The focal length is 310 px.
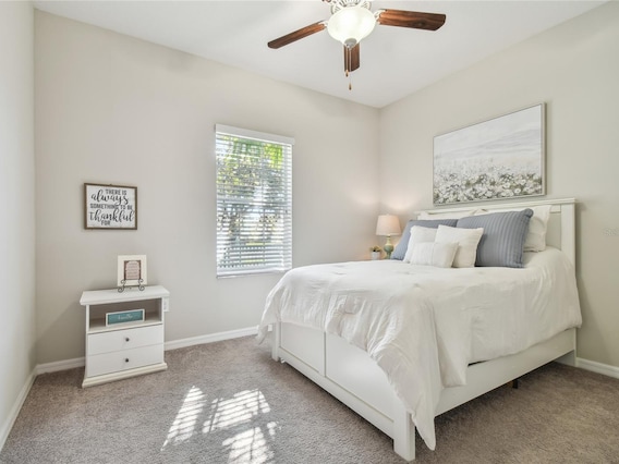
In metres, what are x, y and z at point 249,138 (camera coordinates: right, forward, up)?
(-0.62, 3.12, 0.95)

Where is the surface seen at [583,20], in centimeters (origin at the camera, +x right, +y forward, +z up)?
(209, 247, 162)

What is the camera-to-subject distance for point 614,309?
2344mm

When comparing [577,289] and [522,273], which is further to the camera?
[577,289]

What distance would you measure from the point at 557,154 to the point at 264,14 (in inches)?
101

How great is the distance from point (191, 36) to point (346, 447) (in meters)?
3.12

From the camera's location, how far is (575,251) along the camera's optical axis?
2.49m

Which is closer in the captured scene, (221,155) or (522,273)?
(522,273)

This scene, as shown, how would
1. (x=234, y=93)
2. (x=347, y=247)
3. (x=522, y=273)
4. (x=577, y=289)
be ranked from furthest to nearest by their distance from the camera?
1. (x=347, y=247)
2. (x=234, y=93)
3. (x=577, y=289)
4. (x=522, y=273)

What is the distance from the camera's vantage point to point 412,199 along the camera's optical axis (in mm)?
3781

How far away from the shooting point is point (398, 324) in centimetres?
142

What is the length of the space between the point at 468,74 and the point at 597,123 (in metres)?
1.24

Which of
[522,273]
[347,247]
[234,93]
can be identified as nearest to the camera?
[522,273]

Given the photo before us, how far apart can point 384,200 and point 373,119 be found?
110 cm

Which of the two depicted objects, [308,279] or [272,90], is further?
[272,90]

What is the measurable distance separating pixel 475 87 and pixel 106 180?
3.51 m

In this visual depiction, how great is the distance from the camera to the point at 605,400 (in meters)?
1.98

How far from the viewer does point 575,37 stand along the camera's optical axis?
8.24ft

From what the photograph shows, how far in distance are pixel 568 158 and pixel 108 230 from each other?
371cm

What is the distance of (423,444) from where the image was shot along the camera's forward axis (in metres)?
1.50

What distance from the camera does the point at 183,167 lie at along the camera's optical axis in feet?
9.05

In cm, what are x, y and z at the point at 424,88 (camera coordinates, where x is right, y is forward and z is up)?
(131, 362, 165)

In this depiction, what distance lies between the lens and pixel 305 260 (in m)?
3.53
